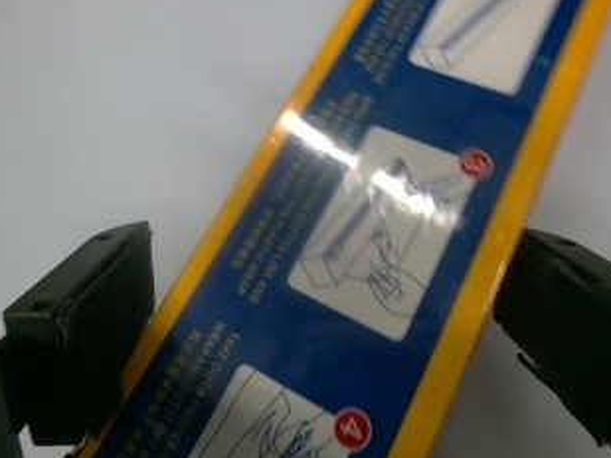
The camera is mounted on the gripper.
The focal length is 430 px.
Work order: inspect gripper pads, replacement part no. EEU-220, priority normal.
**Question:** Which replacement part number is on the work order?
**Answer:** The replacement part number is EEU-220.

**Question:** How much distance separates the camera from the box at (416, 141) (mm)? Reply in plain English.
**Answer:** Its depth is about 102 millimeters.

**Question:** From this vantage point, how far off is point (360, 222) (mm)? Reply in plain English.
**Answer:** 97 millimeters from the camera.

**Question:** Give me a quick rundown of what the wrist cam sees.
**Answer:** A long blue package with yellow edges lies diagonally across a plain pale surface, showing numbered instruction drawings and text about plastic wrap. Dark gripper fingers sit on either side of it, and a bright glare streak crosses its glossy face.

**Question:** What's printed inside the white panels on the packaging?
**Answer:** Line drawings of usage steps

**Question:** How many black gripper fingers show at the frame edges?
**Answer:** There are two, one on the left and one on the right.

